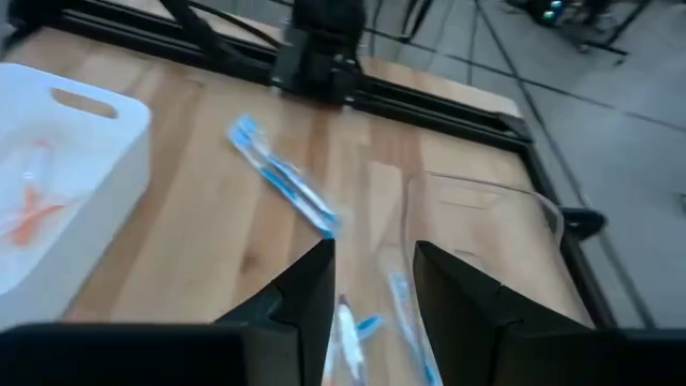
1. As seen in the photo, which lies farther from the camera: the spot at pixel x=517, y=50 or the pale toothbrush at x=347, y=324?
I think the spot at pixel x=517, y=50.
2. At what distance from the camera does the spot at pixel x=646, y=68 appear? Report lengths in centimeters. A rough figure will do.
I'd say 417 centimeters.
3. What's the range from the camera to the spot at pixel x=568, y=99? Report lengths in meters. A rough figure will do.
It's roughly 3.00 meters from the lens.
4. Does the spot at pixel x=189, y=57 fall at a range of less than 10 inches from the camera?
nope
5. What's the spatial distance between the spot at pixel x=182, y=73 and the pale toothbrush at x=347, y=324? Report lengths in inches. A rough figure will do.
Close to 16 inches.
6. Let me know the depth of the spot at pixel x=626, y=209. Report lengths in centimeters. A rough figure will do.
It's roughly 217 centimeters from the lens.
